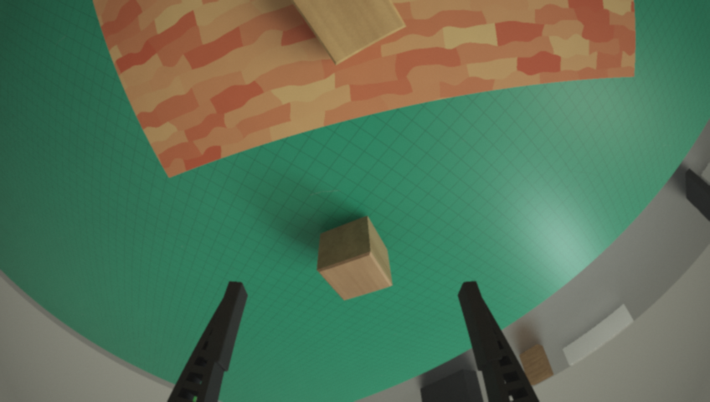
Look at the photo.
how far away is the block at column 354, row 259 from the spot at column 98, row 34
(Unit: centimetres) Estimated: 22.0 centimetres.
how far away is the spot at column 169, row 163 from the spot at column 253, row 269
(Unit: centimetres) Estimated: 10.7 centimetres.
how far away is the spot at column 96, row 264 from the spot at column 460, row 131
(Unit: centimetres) Estimated: 37.9 centimetres.
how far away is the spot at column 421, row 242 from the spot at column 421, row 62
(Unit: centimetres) Estimated: 12.6 centimetres.
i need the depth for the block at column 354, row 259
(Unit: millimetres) Its depth is about 163 millimetres.
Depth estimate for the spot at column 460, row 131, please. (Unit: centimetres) 15.6 centimetres from the camera.
